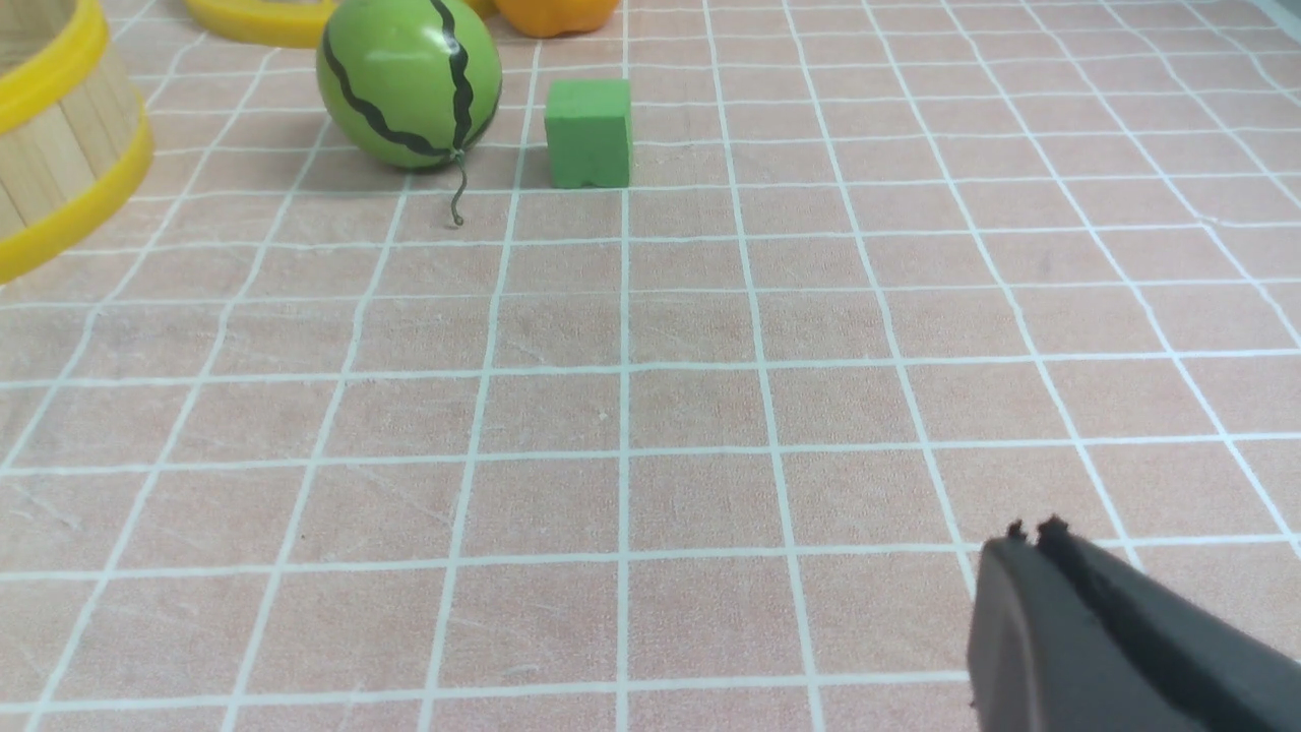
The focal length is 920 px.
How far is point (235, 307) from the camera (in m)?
0.351
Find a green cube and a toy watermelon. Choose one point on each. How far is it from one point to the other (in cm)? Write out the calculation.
Green cube: at (590, 103), depth ≈ 40.0 cm
Toy watermelon: at (409, 62), depth ≈ 37.5 cm
Offset across the image ≈ 7.2 cm
Depth offset = 40.0 − 37.5 = 2.5 cm
Distance = √(offset across the image² + depth offset²) = √(7.2² + 2.5²) = 7.6 cm
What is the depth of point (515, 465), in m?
0.293
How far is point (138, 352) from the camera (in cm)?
33.2
